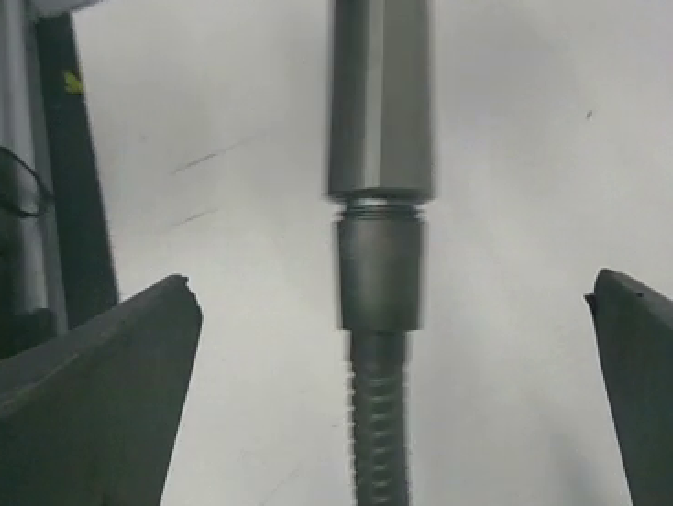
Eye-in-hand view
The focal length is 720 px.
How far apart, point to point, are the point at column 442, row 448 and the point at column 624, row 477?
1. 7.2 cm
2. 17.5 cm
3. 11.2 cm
1. 7.2 cm
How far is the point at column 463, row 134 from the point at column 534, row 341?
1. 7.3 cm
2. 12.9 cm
2. 12.9 cm
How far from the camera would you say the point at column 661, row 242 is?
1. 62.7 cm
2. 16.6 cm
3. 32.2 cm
3. 32.2 cm
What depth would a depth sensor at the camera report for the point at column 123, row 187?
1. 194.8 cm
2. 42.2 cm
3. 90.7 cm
2. 42.2 cm
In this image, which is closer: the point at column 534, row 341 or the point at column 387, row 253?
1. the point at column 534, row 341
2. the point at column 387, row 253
2. the point at column 387, row 253
